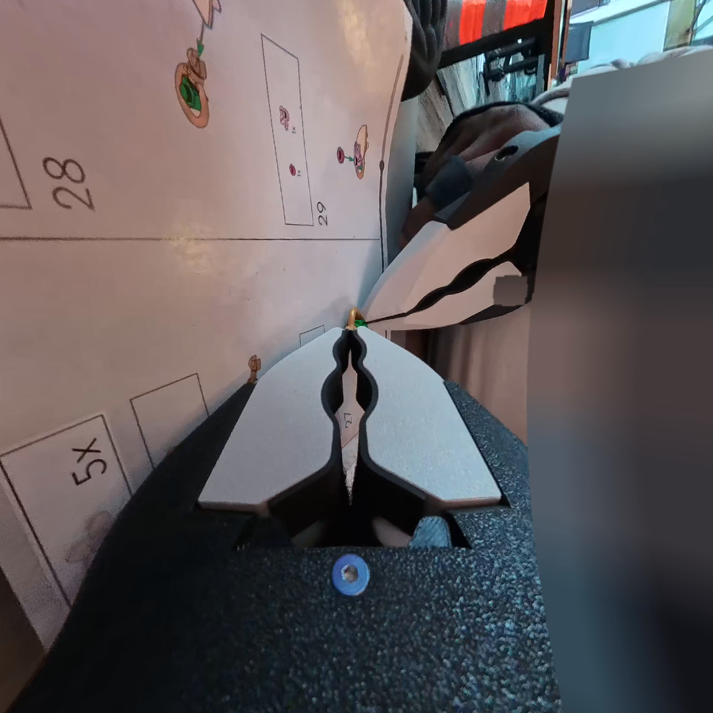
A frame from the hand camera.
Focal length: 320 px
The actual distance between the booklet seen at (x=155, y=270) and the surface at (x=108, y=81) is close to 4 cm.
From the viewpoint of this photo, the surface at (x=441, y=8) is 18 cm away.
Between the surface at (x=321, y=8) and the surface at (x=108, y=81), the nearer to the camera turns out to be the surface at (x=108, y=81).
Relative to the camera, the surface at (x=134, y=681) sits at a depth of 4 cm.
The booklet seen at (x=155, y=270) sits 8 cm from the camera.
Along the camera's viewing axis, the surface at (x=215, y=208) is 9 cm out.
